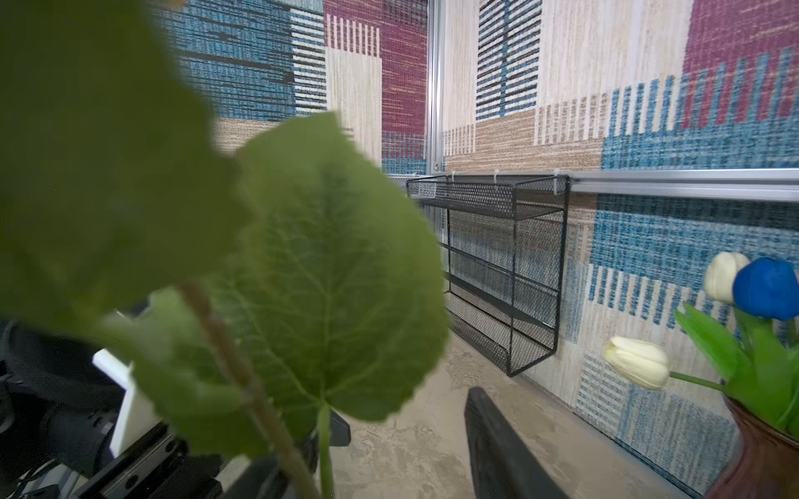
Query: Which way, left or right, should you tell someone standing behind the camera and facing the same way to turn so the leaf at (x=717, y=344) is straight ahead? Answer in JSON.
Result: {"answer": "right"}
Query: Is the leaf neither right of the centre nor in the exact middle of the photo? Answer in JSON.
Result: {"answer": "no"}
